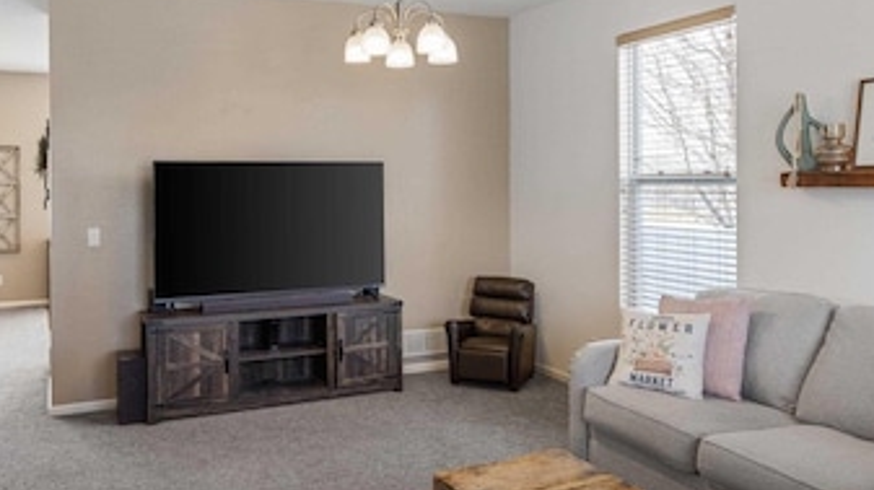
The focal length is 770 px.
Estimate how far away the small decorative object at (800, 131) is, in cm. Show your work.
Endpoints: (807, 96), (787, 169)
Physical span: about 35.6 cm
Span in the image = sqrt((807 - 787)^2 + (169 - 96)^2) = 76 px
Depth = focal length * physical span / span in the image = 770 * 35.6 / 76 = 360.7 cm
